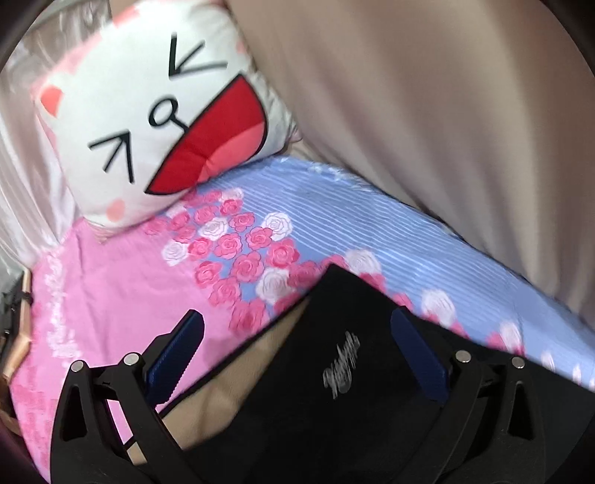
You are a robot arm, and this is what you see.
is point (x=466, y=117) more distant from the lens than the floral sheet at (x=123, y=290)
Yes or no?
no
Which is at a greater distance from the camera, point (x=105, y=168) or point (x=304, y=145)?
Point (x=304, y=145).
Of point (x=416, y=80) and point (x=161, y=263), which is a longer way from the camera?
My answer is point (x=161, y=263).
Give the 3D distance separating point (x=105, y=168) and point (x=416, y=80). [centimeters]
Close to 34.2 cm.
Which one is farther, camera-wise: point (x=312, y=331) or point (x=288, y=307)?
That's point (x=288, y=307).
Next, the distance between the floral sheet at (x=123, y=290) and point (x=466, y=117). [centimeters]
I'd say 38.4 cm.
